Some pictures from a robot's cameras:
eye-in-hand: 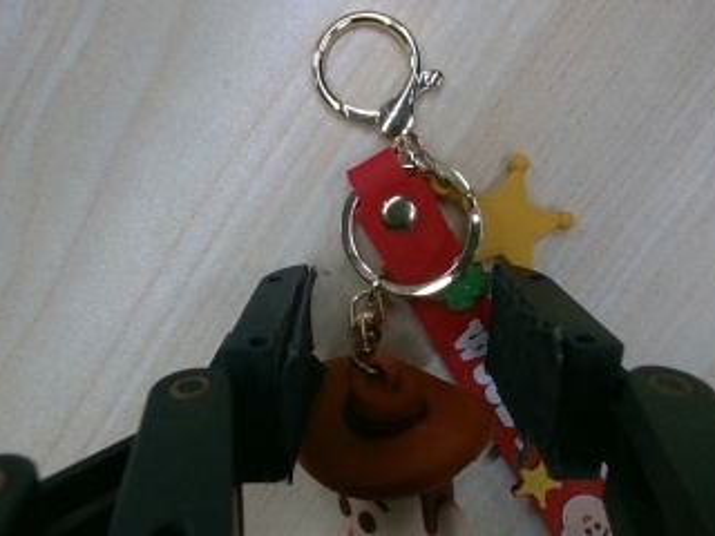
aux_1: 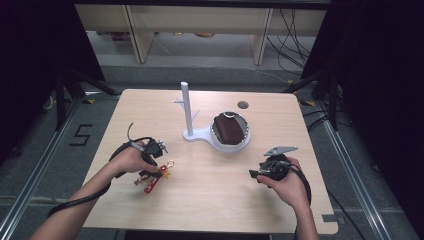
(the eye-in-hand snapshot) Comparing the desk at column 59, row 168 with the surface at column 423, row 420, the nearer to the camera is the surface at column 423, row 420.
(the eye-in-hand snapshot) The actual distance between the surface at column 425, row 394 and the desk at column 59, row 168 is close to 0.087 metres.
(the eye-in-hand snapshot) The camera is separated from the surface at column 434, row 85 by 0.102 metres.
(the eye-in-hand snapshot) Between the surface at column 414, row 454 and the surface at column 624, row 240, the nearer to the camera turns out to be the surface at column 414, row 454.
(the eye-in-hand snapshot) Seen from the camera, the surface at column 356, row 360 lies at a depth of 0.089 metres.
